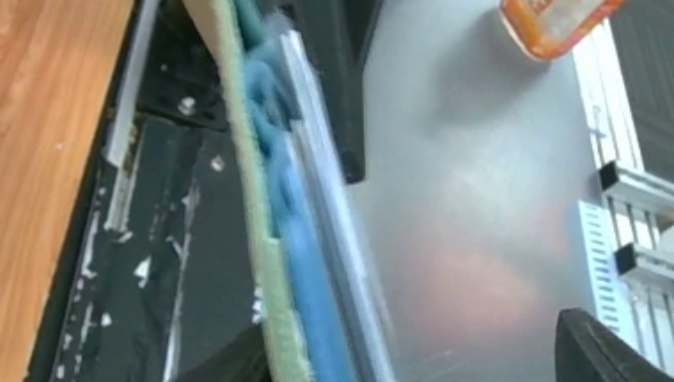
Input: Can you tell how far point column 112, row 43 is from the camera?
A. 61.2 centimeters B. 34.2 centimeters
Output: A
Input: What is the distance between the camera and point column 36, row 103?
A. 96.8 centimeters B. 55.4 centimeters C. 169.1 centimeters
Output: B
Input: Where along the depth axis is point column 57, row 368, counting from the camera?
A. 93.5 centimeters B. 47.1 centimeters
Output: B
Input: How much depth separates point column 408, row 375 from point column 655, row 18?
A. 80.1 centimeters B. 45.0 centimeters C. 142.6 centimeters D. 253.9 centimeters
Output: D
